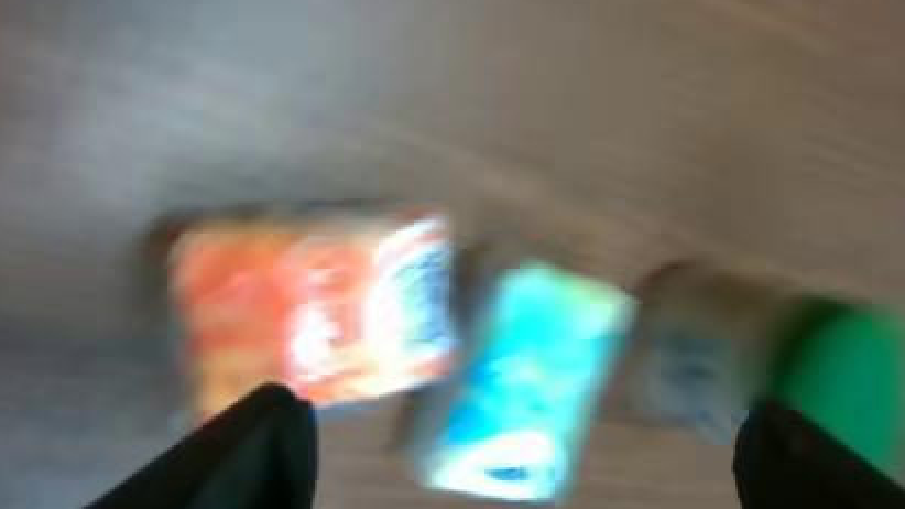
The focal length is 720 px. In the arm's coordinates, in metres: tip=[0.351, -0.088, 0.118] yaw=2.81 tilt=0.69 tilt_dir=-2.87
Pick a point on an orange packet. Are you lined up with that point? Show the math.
Orange packet: pixel (315, 305)
Spot straight below the gripper: (287, 275)
Gap right in the image ≈ 0.006 m
Gap up in the image ≈ -0.009 m
Image right, in the arm's axes = (cos(yaw), sin(yaw)) = (cos(2.81), sin(2.81)) = (-0.946, 0.326)
Image up, in the arm's axes = (-sin(yaw), cos(yaw)) = (-0.326, -0.946)
Move = gap right × image right + gap up × image up = 0.006 × (-0.946, 0.326) + (-0.009) × (-0.326, -0.946) = (-0.003, 0.010) m
Goal = tip + move = (0.351, -0.088) + (-0.003, 0.010) = (0.348, -0.078) m
Distance to move = √((-0.003)² + 0.010²) = 0.010 m
Lined up (within 0.02 m)? 0.010 < 0.02, so yes
